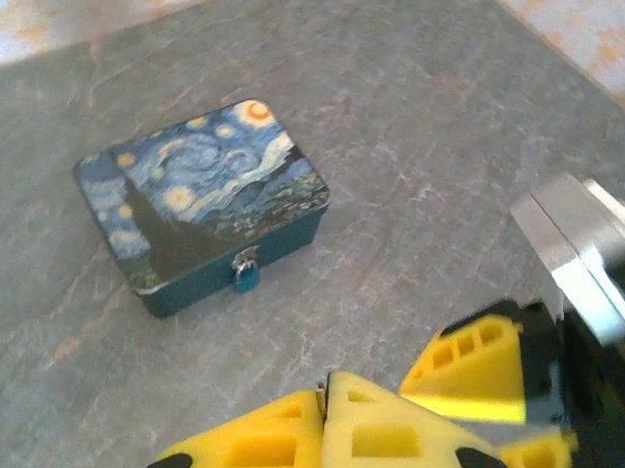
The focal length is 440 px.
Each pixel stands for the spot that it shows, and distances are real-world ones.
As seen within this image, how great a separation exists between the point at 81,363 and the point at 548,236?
350mm

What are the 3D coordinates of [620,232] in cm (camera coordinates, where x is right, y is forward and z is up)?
(8.3, 11.6, 0.0)

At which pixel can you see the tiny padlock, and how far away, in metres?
(244, 272), 0.375 metres

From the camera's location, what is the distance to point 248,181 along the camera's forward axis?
1.183 feet

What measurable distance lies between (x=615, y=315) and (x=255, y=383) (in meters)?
0.292

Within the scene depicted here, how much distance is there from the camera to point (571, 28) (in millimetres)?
645

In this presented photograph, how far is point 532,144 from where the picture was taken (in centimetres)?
54.0

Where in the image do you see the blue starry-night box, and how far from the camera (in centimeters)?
[203, 199], 34.7 centimeters

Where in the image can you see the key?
[322,390]

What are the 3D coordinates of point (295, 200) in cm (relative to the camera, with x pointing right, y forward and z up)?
(-1.4, 36.0, 2.8)

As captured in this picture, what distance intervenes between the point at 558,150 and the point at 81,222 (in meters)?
0.550

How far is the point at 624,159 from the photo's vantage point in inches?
21.90

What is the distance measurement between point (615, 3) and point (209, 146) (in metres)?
0.596

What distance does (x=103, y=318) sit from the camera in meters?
0.365

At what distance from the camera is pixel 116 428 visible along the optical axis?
330 mm

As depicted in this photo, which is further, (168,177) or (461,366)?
(168,177)

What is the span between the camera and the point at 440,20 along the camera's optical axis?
62.6 centimetres

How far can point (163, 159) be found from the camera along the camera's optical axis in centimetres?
35.7

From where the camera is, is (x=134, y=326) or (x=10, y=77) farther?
(x=10, y=77)
